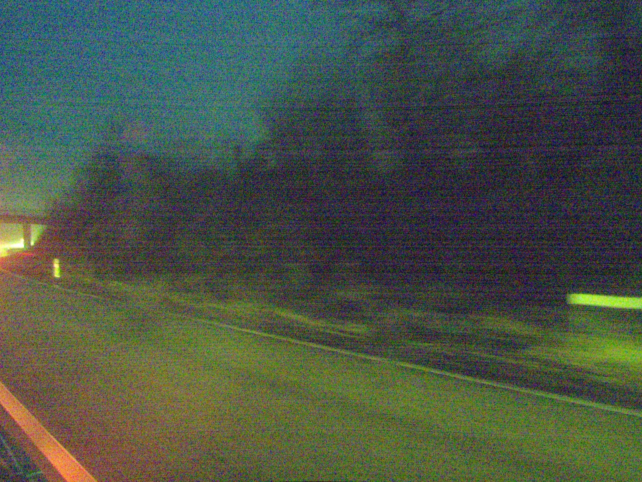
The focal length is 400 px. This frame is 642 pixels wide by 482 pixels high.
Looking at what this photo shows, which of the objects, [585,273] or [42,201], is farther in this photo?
[42,201]

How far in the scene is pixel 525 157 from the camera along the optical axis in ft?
37.0

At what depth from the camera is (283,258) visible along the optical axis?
13826 millimetres

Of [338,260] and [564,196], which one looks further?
[338,260]

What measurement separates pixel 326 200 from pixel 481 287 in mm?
5485

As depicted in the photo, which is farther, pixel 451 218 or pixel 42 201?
pixel 42 201

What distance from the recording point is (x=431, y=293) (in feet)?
32.6

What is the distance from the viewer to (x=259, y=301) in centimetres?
1231

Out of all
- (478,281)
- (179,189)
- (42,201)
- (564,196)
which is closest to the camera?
(564,196)

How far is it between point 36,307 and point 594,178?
1419cm

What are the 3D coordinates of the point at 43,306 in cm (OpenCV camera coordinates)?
(-758, 173, 1090)

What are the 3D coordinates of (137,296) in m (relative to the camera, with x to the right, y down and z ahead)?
(-5.83, 1.71, 12.68)

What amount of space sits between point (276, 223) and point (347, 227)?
2.62 m

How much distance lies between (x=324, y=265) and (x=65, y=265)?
26.1 meters

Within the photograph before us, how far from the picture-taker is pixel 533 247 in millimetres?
10146

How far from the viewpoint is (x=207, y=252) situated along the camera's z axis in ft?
55.5

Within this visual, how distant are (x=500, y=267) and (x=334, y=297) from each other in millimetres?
4370

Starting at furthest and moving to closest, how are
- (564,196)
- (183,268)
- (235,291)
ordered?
1. (183,268)
2. (235,291)
3. (564,196)

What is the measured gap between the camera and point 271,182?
56.3ft

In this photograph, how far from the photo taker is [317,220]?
14756 millimetres

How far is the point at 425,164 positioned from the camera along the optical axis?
48.1 ft

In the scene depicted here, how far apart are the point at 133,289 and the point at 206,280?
9.17ft

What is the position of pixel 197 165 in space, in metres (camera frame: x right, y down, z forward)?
(-7.65, -4.52, 24.73)
